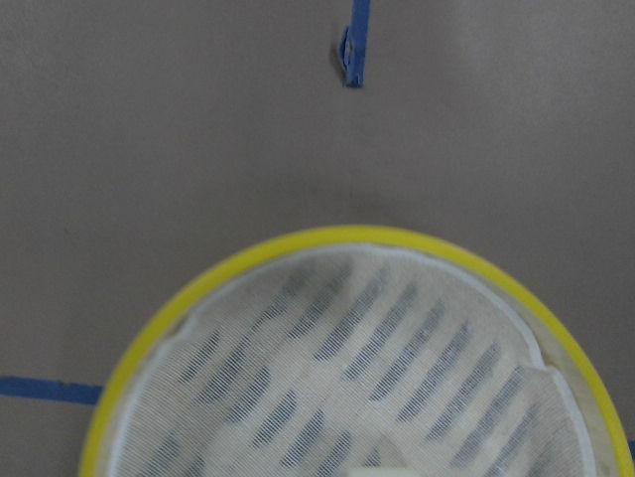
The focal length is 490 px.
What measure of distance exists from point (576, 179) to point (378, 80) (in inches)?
5.21

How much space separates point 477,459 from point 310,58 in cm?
23.0

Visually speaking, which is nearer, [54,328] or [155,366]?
[155,366]

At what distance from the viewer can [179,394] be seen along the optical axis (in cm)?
22.2

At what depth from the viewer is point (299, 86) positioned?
0.910 ft

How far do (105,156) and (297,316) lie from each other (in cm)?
14.6

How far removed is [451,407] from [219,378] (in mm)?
111

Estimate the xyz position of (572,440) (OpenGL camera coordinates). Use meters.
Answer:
(0.100, -0.095, -0.228)

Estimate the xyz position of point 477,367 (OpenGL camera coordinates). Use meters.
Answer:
(0.056, -0.062, -0.233)

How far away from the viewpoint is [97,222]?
10.65 inches

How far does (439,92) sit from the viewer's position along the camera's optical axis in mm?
284

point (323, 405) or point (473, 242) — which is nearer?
point (323, 405)

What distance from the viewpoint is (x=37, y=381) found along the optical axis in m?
0.266

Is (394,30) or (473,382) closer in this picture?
(473,382)

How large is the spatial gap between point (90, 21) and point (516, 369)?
294 mm

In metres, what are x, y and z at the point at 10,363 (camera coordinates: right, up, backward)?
(-0.193, -0.069, -0.266)

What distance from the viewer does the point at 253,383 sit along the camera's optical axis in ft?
0.745

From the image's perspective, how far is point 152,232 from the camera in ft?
0.896

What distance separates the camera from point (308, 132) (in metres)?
0.280

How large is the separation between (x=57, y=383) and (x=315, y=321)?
156mm

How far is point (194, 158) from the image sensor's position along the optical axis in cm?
27.5
